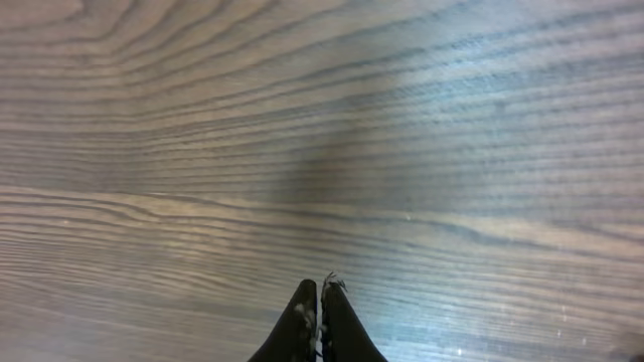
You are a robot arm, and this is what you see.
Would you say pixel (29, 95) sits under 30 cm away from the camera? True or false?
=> True
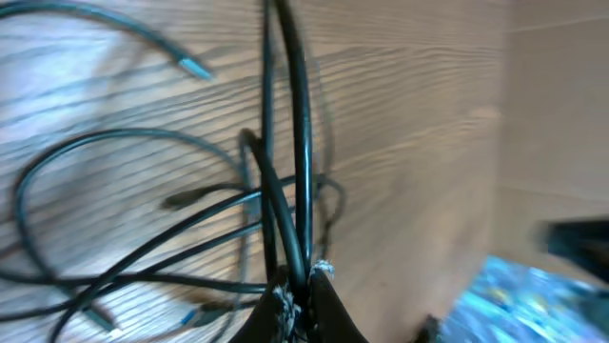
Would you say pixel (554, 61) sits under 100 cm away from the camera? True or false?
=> True
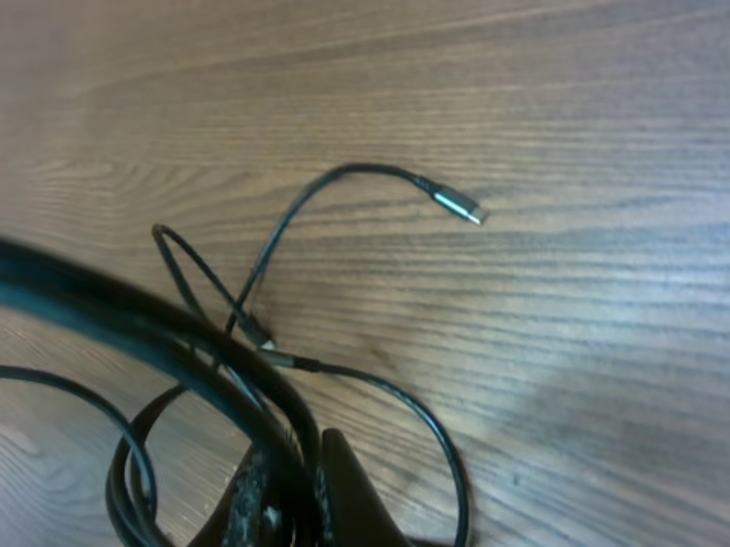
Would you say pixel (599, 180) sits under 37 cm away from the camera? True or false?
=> True
